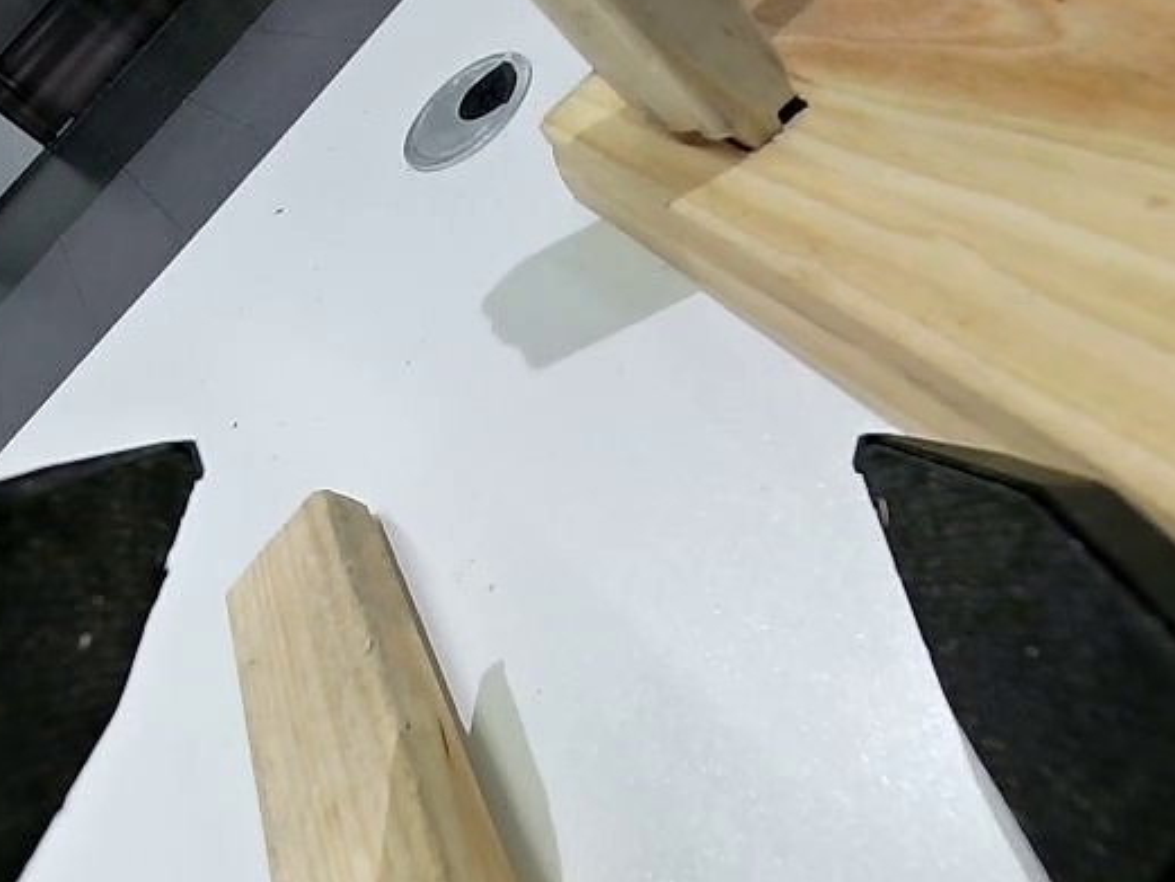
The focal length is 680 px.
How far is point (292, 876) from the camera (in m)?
0.13
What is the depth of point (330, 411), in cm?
24.1
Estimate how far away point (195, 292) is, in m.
0.34
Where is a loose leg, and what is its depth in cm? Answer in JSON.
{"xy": [366, 777], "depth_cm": 12.9}
